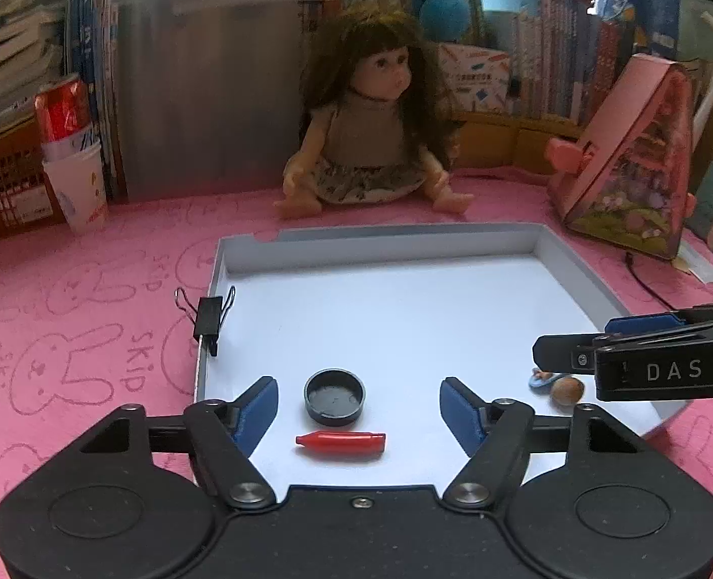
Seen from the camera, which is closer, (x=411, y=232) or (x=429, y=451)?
(x=429, y=451)

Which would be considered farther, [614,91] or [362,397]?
[614,91]

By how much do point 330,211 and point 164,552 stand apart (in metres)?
0.373

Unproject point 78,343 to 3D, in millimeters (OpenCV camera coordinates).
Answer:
(-213, 41, 229)

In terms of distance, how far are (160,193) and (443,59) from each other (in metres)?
0.403

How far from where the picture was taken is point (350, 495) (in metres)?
0.060

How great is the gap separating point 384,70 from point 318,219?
17.1cm

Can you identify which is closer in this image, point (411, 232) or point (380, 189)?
point (411, 232)

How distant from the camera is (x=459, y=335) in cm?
26.0

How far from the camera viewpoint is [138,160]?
38.9 centimetres

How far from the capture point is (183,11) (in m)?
0.320

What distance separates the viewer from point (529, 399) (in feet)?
0.716

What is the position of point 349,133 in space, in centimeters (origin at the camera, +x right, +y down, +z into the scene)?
(-0.8, -17.1, 38.8)

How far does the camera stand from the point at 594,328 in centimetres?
27.2

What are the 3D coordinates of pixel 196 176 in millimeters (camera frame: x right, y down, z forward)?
(-198, -140, 421)

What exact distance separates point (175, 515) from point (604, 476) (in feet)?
0.262

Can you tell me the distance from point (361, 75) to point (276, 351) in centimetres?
28.1

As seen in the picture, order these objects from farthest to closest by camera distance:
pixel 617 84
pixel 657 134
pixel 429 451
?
1. pixel 617 84
2. pixel 657 134
3. pixel 429 451

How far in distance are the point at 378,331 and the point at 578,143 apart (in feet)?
1.298

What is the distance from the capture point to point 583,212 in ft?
1.254

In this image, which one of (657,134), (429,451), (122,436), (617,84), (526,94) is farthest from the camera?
(526,94)

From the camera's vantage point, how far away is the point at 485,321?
273 mm

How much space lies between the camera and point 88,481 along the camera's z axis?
5.2 cm
